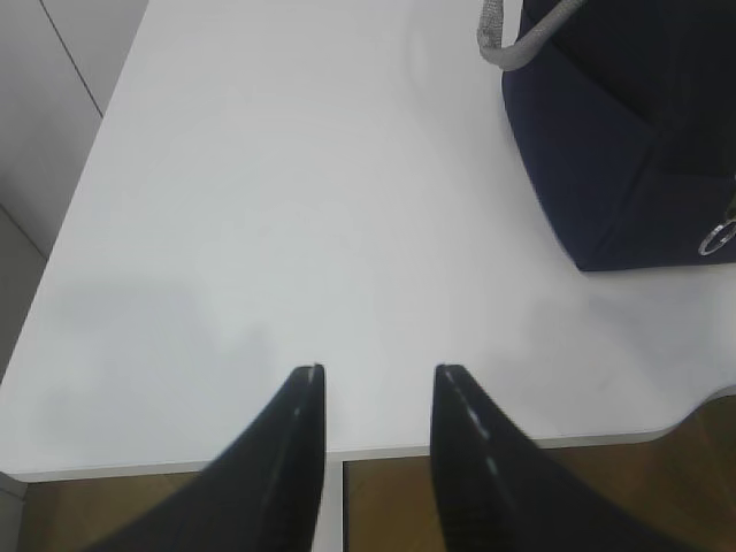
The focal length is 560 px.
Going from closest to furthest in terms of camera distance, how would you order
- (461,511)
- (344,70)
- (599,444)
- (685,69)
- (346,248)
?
1. (461,511)
2. (685,69)
3. (599,444)
4. (346,248)
5. (344,70)

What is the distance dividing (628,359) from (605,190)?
0.107 m

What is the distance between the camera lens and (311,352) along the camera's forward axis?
0.374 metres

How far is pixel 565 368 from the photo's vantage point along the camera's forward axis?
0.355 meters

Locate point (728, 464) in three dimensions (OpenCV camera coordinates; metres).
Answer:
(0.652, 0.374, 1.030)

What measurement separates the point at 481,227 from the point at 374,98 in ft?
0.598

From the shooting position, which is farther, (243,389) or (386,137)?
(386,137)

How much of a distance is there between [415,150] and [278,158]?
4.67 inches

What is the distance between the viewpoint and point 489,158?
0.471m

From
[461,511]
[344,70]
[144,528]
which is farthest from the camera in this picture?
[344,70]

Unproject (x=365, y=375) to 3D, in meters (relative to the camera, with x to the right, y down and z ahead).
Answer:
(-0.002, 0.076, 0.361)

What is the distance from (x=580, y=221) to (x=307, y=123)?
25.7cm

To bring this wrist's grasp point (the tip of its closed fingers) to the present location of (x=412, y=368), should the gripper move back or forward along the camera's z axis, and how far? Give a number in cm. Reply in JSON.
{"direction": "forward", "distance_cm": 24.2}

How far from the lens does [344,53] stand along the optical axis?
579 mm

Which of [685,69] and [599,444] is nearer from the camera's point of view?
[685,69]

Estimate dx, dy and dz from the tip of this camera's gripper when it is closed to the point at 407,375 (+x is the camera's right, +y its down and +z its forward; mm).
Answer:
(23, 44, 239)

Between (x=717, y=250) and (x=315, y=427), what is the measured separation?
0.354m

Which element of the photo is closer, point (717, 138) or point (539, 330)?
point (717, 138)

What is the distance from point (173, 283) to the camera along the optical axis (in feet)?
1.362

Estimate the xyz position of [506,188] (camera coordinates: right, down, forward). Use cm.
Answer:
(11.0, -5.5, 44.9)

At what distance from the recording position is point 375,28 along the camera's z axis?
605 mm

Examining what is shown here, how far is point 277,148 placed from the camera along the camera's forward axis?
498mm

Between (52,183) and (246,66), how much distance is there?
0.444 m

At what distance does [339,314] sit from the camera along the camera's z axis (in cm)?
39.0

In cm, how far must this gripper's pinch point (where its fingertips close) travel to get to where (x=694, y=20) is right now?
25.5

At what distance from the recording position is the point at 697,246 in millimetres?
365

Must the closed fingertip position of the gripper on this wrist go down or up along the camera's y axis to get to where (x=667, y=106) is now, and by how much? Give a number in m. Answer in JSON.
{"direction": "up", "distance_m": 0.110}
